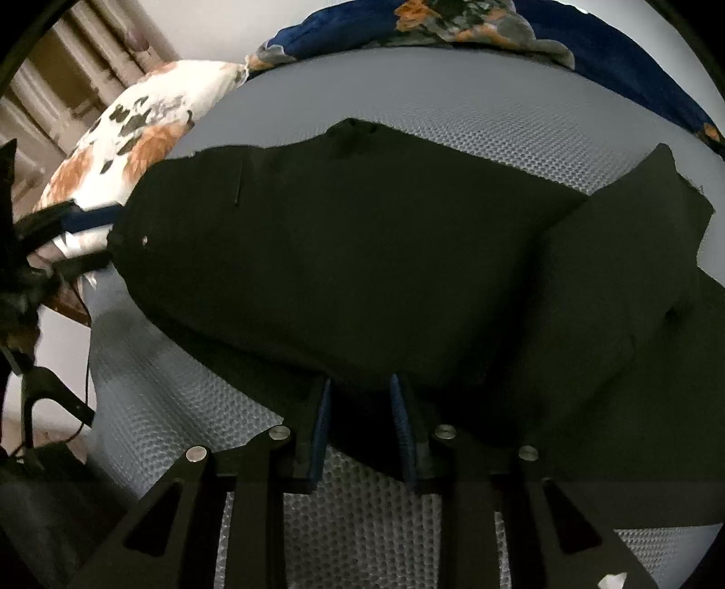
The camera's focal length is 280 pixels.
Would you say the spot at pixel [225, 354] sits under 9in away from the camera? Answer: yes
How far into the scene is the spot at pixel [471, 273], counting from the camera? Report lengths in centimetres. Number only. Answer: 12.8
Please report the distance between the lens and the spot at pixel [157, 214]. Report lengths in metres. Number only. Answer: 0.234
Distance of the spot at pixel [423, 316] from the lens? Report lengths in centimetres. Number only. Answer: 12.8
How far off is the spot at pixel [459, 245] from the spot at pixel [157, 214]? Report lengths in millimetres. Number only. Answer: 300
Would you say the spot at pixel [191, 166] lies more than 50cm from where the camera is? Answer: no
